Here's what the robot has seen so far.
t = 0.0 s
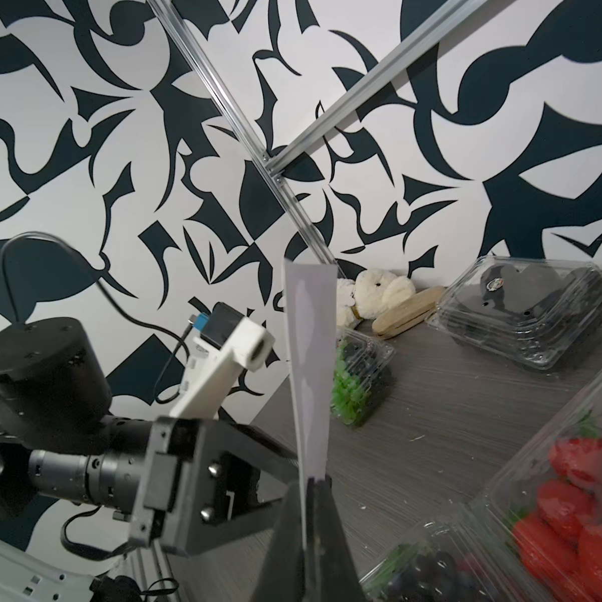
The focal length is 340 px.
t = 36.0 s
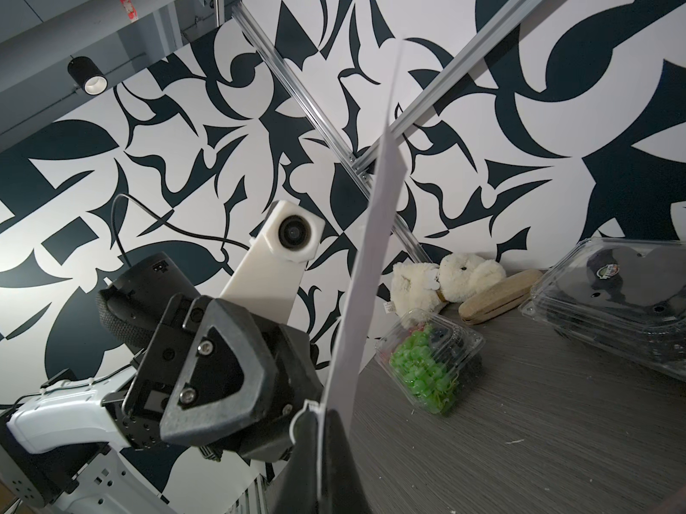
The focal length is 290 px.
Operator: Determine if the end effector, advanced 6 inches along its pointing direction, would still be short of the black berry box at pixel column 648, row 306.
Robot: Yes.
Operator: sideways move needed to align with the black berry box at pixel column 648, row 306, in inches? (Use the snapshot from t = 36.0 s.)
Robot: 13.4 inches to the right, roughly.
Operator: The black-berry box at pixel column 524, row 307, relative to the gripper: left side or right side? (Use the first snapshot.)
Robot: That's right.
